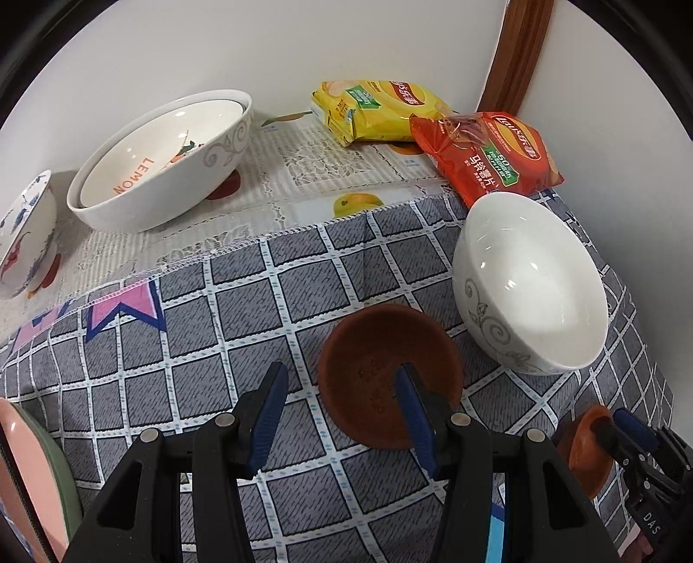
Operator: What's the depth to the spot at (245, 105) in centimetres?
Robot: About 18.8cm.
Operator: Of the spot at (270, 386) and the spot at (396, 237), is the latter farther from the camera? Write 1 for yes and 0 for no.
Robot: 1
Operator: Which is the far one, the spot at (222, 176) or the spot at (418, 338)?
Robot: The spot at (222, 176).
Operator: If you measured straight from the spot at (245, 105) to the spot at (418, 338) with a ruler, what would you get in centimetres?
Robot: About 24.5cm.
